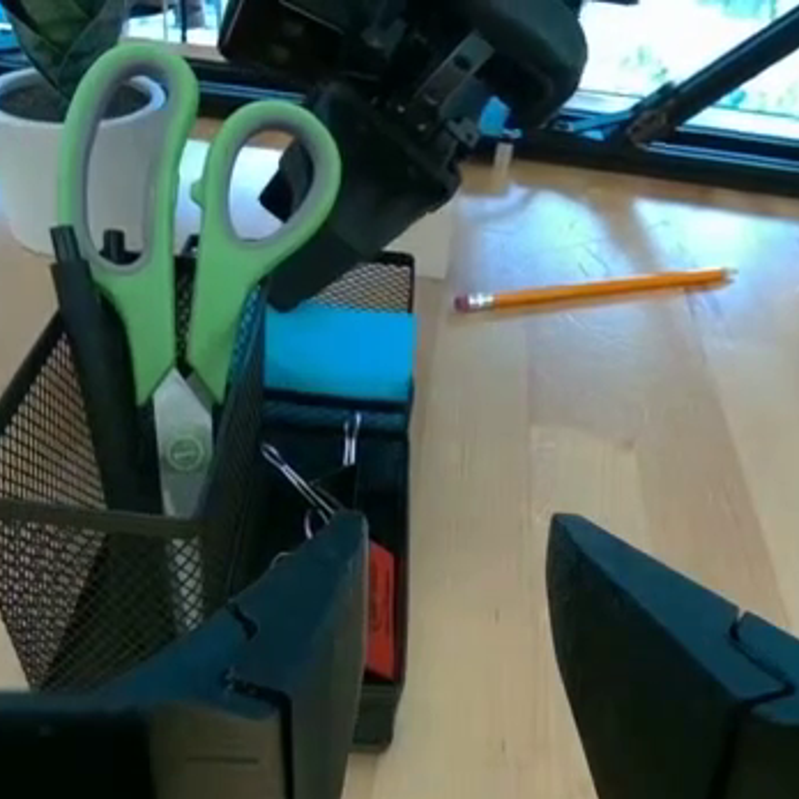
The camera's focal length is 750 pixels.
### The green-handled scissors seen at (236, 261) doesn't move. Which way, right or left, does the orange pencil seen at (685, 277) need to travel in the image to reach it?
Left.

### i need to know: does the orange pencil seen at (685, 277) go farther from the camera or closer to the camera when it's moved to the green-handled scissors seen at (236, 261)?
Closer.

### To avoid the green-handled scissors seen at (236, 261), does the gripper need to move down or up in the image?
Down.

